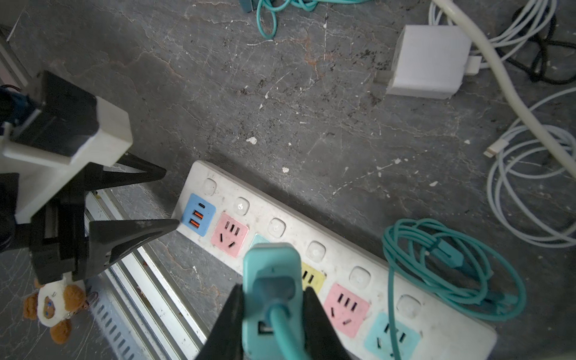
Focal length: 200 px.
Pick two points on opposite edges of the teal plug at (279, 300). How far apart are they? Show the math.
Actual size: about 2.3 cm
Edge pixels: (244, 304), (302, 299)
Size in pixels = sqrt((302 - 244)^2 + (304 - 299)^2) = 58 px
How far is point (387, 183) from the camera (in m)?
0.201
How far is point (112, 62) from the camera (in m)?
0.299
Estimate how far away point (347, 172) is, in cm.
21.1
